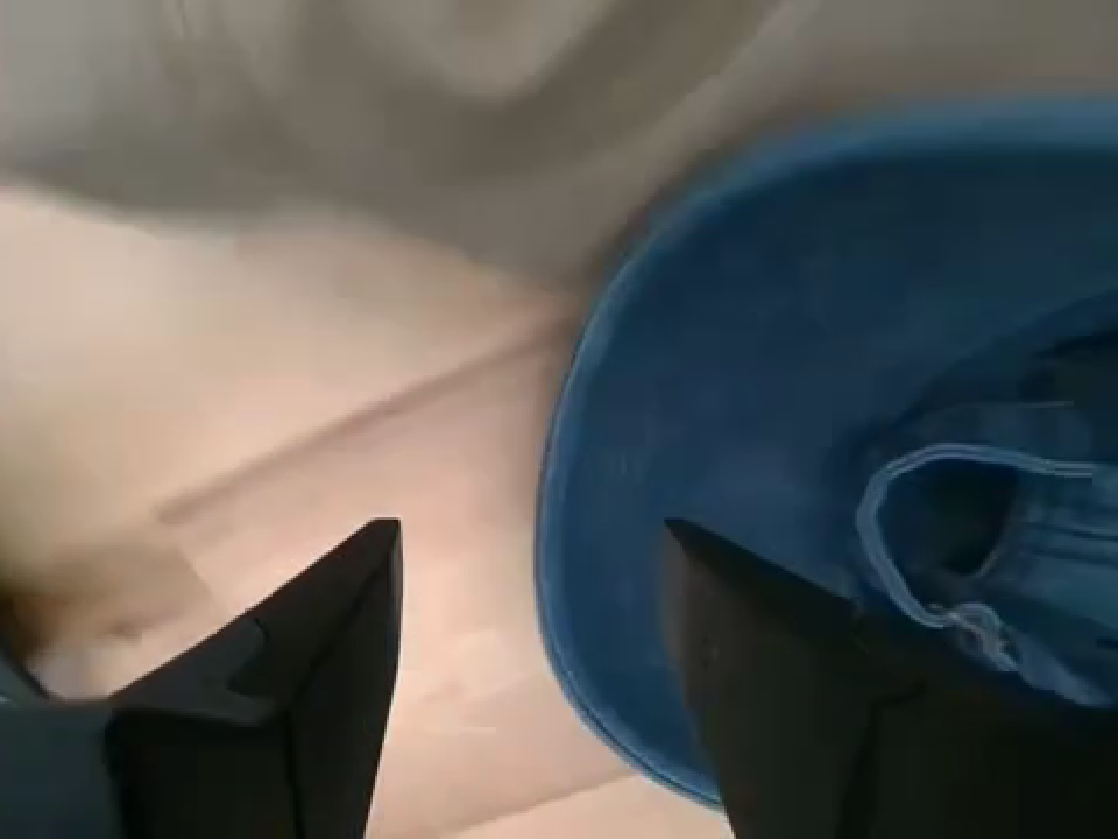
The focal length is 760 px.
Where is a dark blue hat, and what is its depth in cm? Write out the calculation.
Location: (932, 243)
Endpoints: (548, 645), (1103, 103)
Size in the image = √((1103 − 548)² + (645 − 103)²) = 776 px
Real size ≈ 14.6 cm
Distance = focal length × real size ÷ size in the image = 760 × 14.6 ÷ 776 = 14.3 cm
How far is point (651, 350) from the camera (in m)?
0.160
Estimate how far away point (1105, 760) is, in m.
0.040
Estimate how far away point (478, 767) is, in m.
0.246
